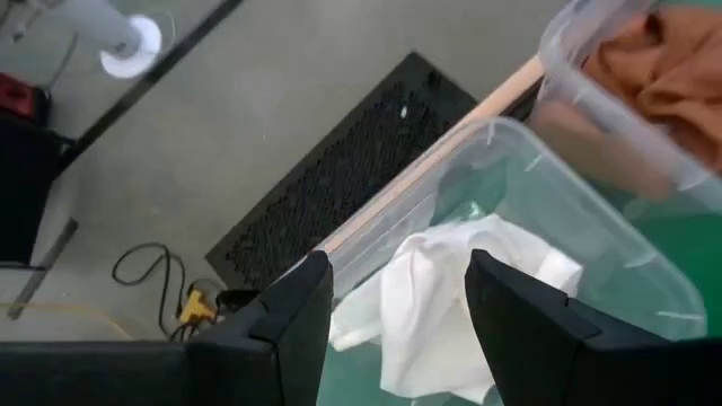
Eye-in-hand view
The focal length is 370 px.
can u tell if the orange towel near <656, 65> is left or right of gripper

I'd say right.

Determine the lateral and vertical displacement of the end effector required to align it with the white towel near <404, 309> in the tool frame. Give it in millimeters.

To center the white towel near <404, 309> on the tool axis, the gripper moves 20 millimeters right and 113 millimeters down.

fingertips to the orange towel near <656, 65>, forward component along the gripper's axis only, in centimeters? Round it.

24 centimeters along the approach axis.

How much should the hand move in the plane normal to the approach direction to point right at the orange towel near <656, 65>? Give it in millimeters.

The alignment correction needed for the orange towel near <656, 65> in the gripper frame is 240 millimeters right and 63 millimeters up.

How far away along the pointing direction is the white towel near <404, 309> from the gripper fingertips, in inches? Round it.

Still 5 inches.

